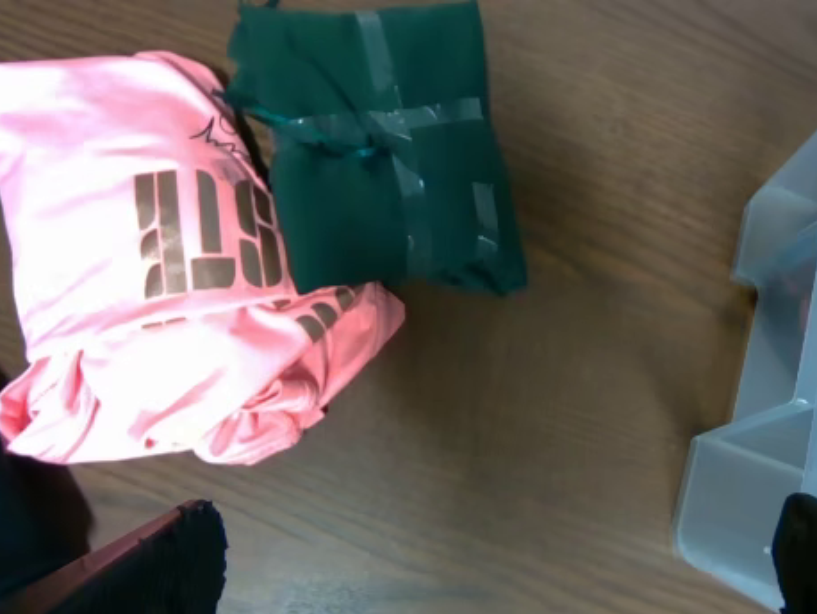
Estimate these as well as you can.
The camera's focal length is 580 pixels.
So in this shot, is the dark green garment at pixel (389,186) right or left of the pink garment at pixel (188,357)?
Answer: Right
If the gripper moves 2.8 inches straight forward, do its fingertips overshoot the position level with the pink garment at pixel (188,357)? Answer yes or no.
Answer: No
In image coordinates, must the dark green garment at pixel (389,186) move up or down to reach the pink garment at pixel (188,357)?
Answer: Down
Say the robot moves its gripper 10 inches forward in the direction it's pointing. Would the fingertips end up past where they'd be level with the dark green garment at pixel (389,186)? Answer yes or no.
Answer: Yes
